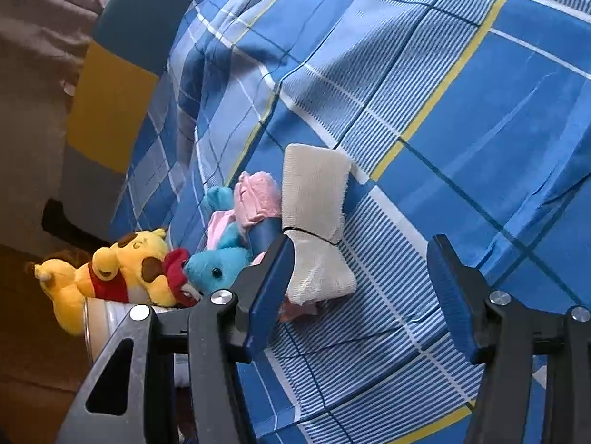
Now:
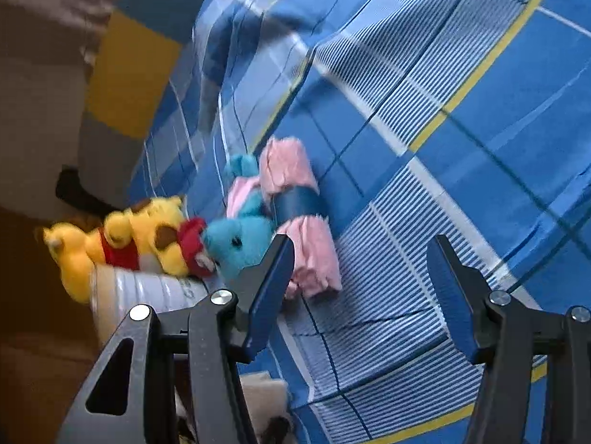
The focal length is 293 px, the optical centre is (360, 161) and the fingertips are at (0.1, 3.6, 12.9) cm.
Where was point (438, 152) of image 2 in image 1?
[398, 180]
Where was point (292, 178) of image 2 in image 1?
[264, 211]
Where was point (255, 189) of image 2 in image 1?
[231, 222]
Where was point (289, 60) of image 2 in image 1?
[258, 93]
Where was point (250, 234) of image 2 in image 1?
[229, 264]
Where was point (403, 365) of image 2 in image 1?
[382, 380]
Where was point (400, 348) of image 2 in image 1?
[378, 365]
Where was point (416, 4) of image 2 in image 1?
[374, 33]
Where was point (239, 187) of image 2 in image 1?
[217, 220]
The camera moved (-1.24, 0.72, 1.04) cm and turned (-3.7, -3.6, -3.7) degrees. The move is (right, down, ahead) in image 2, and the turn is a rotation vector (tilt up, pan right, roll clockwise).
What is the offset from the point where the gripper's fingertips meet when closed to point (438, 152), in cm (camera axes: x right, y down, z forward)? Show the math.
Match in image 1: (398, 180)
Lens distortion: too large to triangulate
Depth by eye ≈ 17.3 cm
Right of the camera ≈ 4.8 cm
Down from the camera ≈ -0.5 cm
Offset = (right, down, depth) − fingertips = (4.8, -0.5, 17.3) − (0.1, 3.6, 12.9) = (4.7, -4.1, 4.4) cm
If I closed now, would that point be between the fingertips? no
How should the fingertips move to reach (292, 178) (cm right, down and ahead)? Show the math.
Match in image 1: (264, 211)
Lens distortion: too large to triangulate
Depth by eye ≈ 20.9 cm
Right of the camera = (x − centre x) × depth ÷ focal length = (292 − 360) × 20.9 ÷ 293 = -4.9 cm
Down from the camera = (y − centre y) × depth ÷ focal length = (178 − 161) × 20.9 ÷ 293 = 1.2 cm
Offset = (right, down, depth) − fingertips = (-4.9, 1.2, 20.9) − (0.1, 3.6, 12.9) = (-5.0, -2.4, 8.0) cm
If I closed now, would that point be between the fingertips? no
